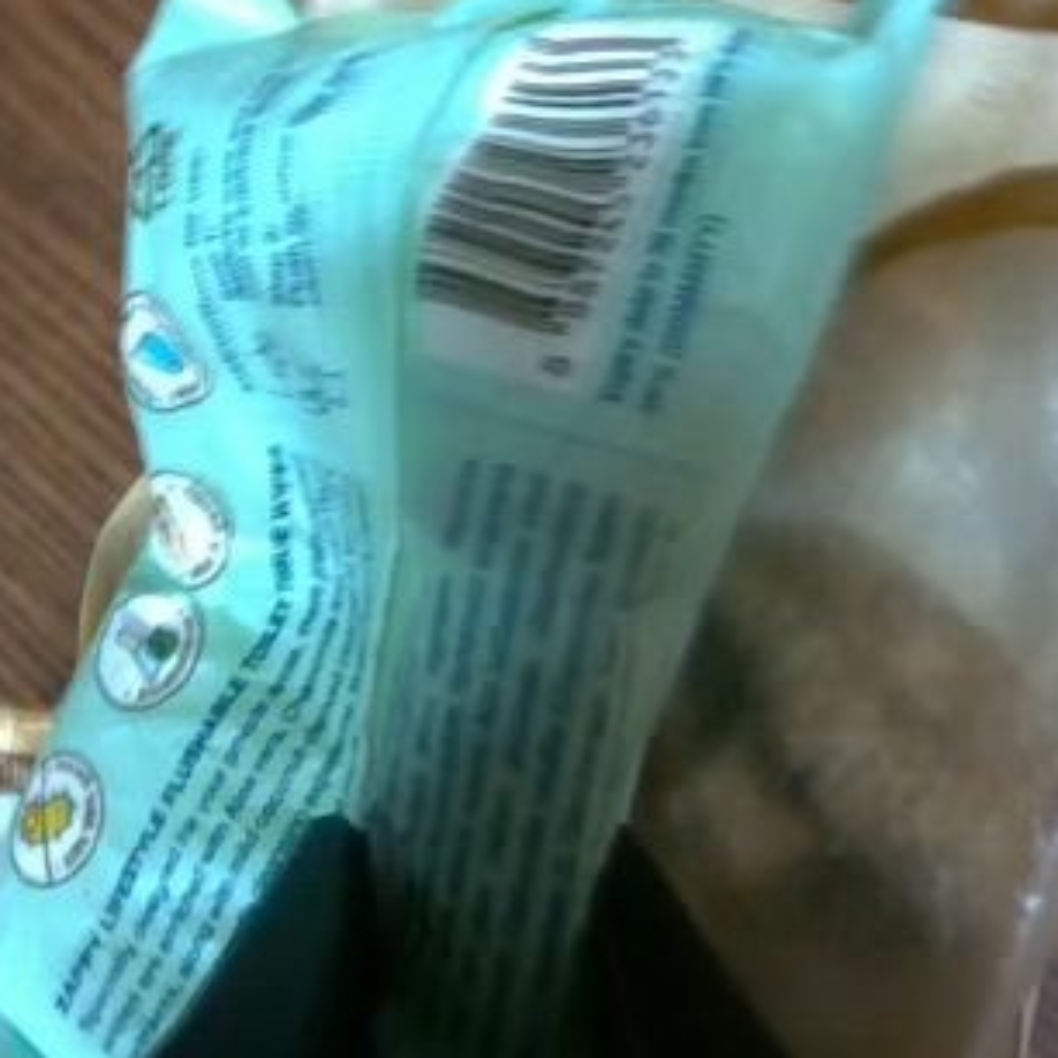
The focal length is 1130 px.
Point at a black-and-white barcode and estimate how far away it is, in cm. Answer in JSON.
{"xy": [534, 209], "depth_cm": 8.0}
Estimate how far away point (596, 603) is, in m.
0.08
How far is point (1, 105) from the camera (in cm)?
15.2
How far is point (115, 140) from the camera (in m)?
0.15
